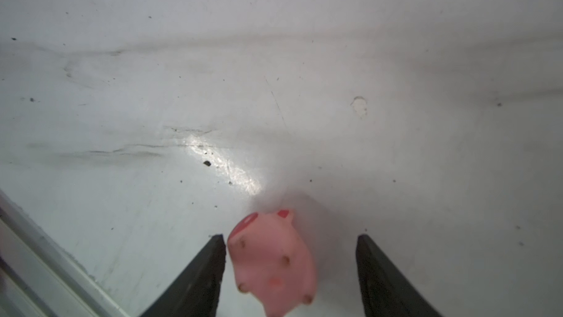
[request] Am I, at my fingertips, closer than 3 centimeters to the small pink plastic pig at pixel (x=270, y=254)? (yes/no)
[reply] Yes.
